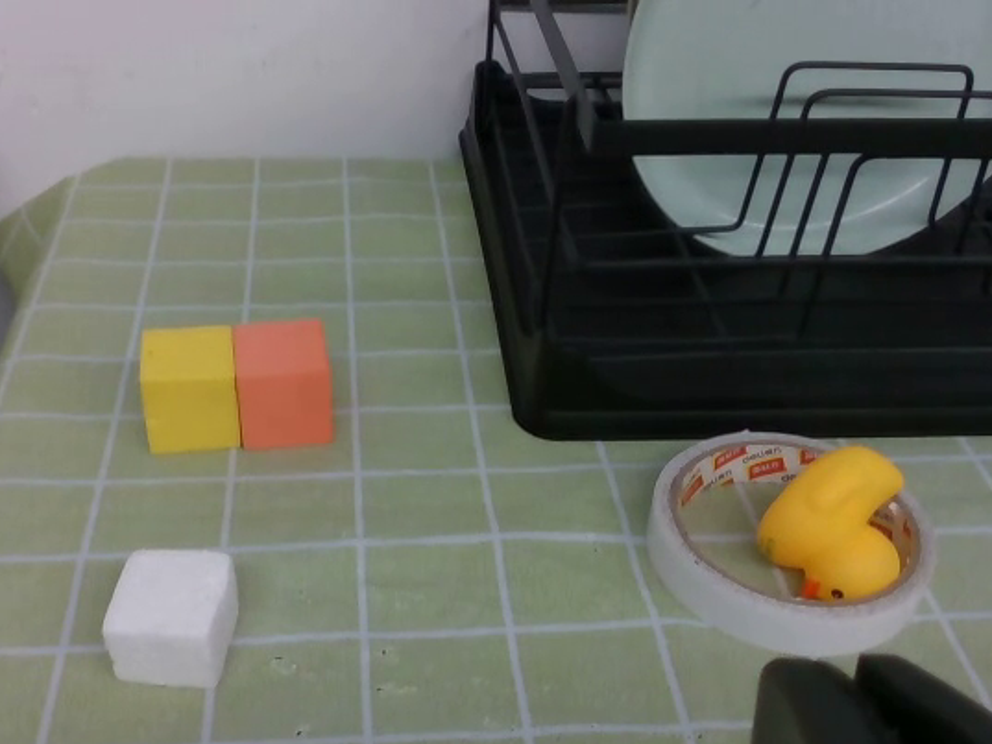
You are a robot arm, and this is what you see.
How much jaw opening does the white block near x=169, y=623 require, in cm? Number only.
4.0
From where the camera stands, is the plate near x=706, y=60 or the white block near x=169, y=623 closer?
white block
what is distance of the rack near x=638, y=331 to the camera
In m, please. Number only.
0.478
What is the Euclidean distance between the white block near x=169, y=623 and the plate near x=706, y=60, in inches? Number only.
14.0
